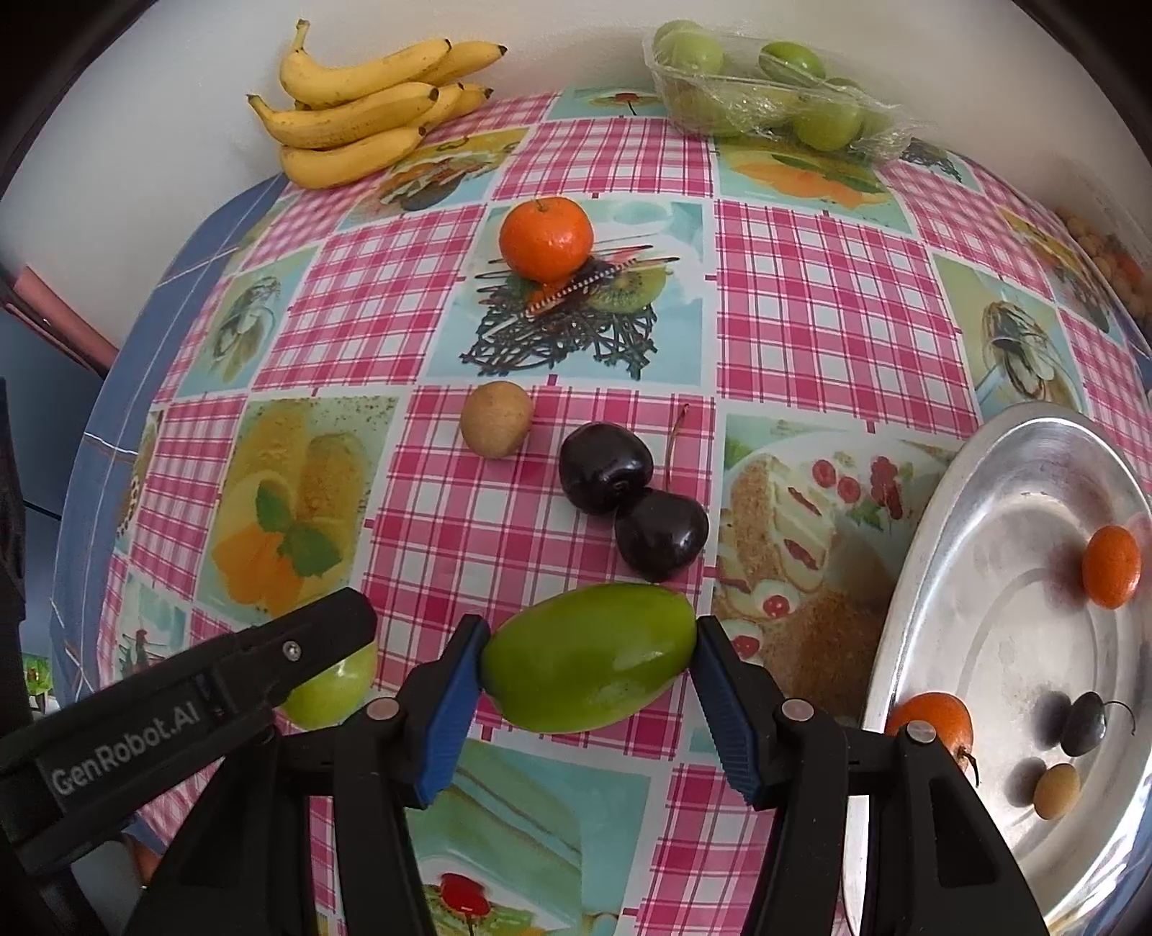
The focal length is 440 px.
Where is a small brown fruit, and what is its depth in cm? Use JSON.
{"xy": [497, 411], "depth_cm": 13.9}
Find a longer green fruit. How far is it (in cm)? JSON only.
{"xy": [582, 658], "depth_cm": 9.8}
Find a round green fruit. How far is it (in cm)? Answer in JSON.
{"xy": [330, 697], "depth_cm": 12.0}
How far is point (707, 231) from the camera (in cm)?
17.7
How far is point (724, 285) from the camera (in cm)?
16.6
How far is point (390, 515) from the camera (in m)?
0.160
